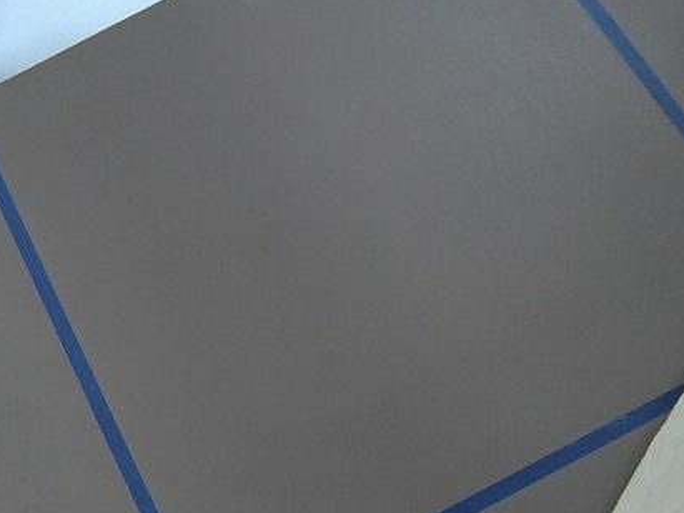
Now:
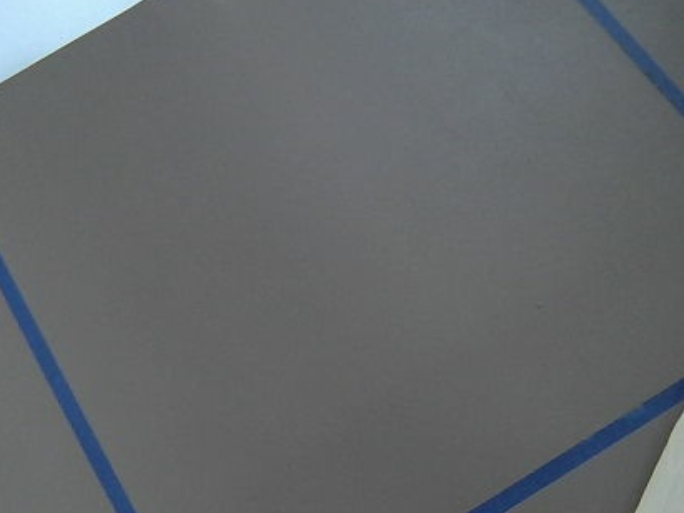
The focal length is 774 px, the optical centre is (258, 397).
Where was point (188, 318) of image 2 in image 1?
[203, 305]
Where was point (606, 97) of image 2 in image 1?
[615, 117]
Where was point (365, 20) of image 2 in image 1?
[390, 27]
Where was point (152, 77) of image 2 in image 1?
[182, 70]
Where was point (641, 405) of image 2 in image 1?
[624, 415]
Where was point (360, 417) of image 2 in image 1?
[359, 409]
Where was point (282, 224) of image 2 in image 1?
[297, 220]
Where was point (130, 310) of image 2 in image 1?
[149, 294]
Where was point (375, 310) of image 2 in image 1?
[380, 309]
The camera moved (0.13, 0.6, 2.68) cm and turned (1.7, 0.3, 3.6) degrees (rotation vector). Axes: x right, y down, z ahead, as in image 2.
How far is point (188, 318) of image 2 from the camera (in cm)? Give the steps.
Match in image 1: (203, 305)
Lens distortion: small
Corrected for the turn = (203, 305) rotated by (-1.7, -0.3, -3.6) degrees = (194, 332)
Shift in y = 332 - 318 = 14 px
Pixels from centre = 332 - 397 = -65 px
Depth = (focal length · move down - pixels from centre · move ahead) / shift = (774 · 0.6 - (-65) · 2.68) / 14 = (464.4 - (-174.2)) / 14 = 638.6 / 14 = 45.6 cm
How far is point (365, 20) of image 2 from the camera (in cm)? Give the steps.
Match in image 1: (390, 27)
Lens distortion: small
Corrected for the turn = (390, 27) rotated by (-1.7, -0.3, -3.6) degrees = (362, 48)
Shift in y = 48 - 20 = 28 px
Pixels from centre = 48 - 397 = -349 px
Depth = (focal length · move down - pixels from centre · move ahead) / shift = (774 · 0.6 - (-349) · 2.68) / 28 = (464.4 - (-935.32)) / 28 = 1399.72 / 28 = 50.0 cm
